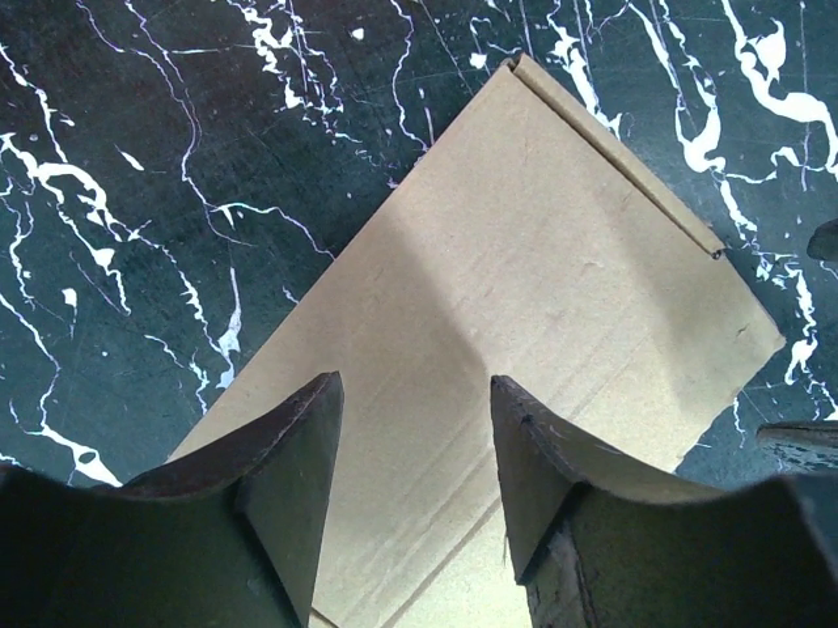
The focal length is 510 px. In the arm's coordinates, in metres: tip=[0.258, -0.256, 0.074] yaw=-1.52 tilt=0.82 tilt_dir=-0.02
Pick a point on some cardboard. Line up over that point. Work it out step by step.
Cardboard: at (530, 255)
Spot straight below the gripper: (412, 379)
Gap right in the image: about 0.037 m
Gap up in the image: about 0.038 m
Image right, in the arm's axes = (cos(yaw), sin(yaw)) = (cos(-1.52), sin(-1.52)) = (0.051, -0.999)
Image up, in the arm's axes = (-sin(yaw), cos(yaw)) = (0.999, 0.051)
Move = gap right * image right + gap up * image up = 0.037 * (0.051, -0.999) + 0.038 * (0.999, 0.051) = (0.040, -0.035) m
New position = tip + move = (0.258, -0.256) + (0.040, -0.035) = (0.298, -0.291) m
Distance to move = sqrt(0.040^2 + (-0.035)^2) = 0.053 m
Lined up before moving (within 0.02 m)? 0.053 >= 0.02, so no
